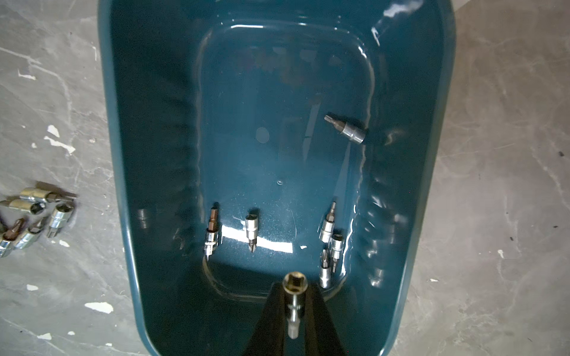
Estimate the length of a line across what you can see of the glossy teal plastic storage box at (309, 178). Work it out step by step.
Actual size: about 16.7 cm
Edges: (115, 178), (430, 178)
Size in the image = 430 - 115 = 315 px
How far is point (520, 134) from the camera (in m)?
0.17
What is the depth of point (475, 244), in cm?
19.3
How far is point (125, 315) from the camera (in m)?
0.20
